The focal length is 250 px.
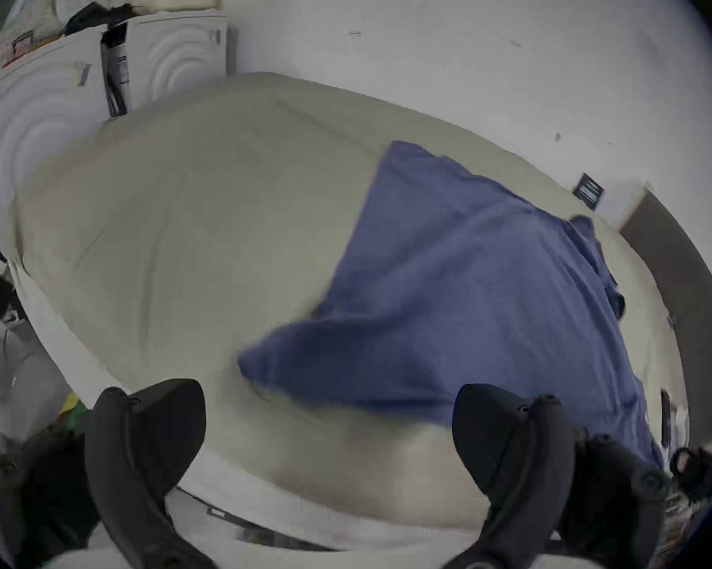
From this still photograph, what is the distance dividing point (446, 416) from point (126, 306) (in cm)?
27.9

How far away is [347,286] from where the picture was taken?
222 millimetres

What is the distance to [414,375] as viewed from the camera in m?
0.187

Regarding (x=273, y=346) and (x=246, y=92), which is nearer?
(x=273, y=346)

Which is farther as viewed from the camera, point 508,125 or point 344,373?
point 508,125

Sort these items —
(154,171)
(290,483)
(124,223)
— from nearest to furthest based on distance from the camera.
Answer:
1. (290,483)
2. (124,223)
3. (154,171)

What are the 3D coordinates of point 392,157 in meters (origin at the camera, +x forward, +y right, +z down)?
(0.390, 0.065, -0.216)

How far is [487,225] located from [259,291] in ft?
1.105

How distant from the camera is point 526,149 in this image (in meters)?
0.848

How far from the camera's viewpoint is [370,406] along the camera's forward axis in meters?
0.169

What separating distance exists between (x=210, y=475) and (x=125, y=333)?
128 millimetres

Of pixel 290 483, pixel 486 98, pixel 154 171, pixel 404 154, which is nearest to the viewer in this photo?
pixel 290 483

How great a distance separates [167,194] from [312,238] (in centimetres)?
20.0

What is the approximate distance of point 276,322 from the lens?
0.187m

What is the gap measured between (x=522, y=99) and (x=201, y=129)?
1.163 metres

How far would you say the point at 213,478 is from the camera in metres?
0.112

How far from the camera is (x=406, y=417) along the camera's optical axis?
17.1cm

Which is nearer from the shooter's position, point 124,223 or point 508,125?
point 124,223

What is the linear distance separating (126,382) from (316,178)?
310 millimetres

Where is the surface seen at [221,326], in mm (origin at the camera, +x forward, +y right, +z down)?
(172, -102, 34)

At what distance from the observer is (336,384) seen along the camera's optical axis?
170 millimetres

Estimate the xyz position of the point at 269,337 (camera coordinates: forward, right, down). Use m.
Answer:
(0.177, -0.064, 0.041)

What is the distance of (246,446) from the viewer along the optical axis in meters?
0.131
